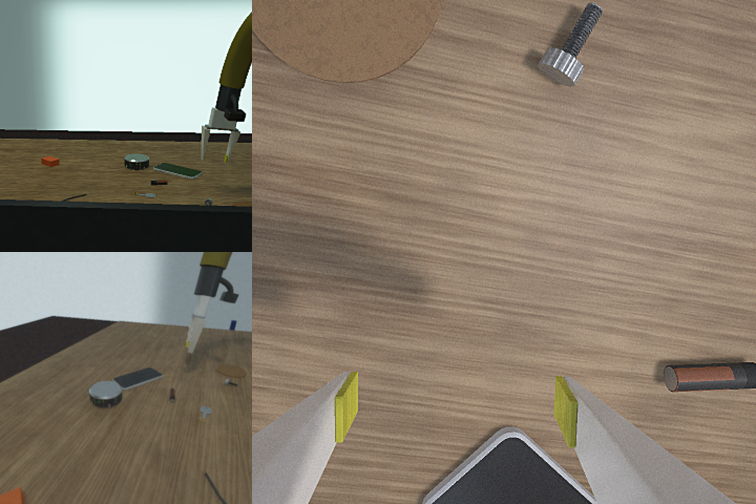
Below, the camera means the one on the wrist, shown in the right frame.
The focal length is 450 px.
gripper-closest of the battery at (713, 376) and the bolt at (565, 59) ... bolt
